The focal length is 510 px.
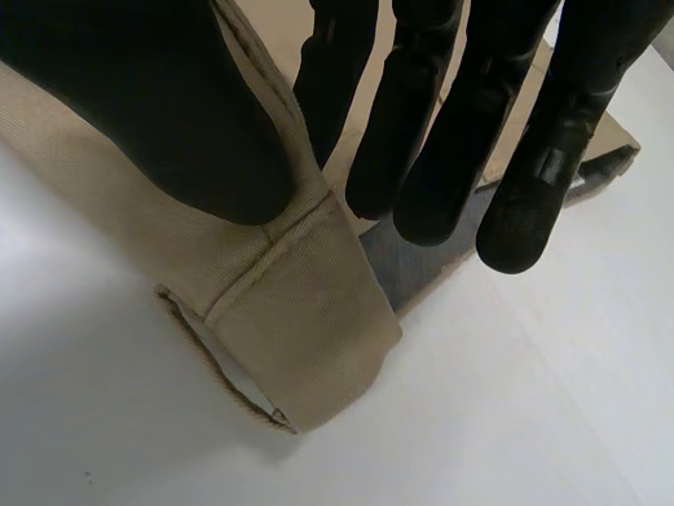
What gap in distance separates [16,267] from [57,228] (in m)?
0.017

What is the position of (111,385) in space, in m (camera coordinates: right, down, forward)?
(-0.064, 0.038, 0.147)

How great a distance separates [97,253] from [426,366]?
0.127 meters

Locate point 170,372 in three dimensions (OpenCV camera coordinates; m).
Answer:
(-0.051, 0.036, 0.156)

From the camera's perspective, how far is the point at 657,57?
607 mm

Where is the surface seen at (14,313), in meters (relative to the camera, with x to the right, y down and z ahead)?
(-0.090, 0.017, 0.144)

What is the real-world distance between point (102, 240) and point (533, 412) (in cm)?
18.5

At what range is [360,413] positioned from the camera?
18.1cm

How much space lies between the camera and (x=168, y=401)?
152 millimetres

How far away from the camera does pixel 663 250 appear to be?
34.8cm

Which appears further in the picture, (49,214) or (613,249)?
(613,249)

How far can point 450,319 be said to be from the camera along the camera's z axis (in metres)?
0.223

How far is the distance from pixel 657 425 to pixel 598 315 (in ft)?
0.204

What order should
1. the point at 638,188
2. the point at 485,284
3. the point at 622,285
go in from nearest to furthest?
the point at 485,284 < the point at 622,285 < the point at 638,188

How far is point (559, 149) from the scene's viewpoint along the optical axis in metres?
0.112

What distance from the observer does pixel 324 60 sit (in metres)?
0.141

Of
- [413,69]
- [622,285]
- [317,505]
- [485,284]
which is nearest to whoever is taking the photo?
[413,69]

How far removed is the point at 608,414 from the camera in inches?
9.50

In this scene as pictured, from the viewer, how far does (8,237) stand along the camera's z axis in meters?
0.153

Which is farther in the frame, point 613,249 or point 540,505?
point 613,249

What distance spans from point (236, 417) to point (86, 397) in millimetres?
43

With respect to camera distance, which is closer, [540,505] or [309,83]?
[309,83]
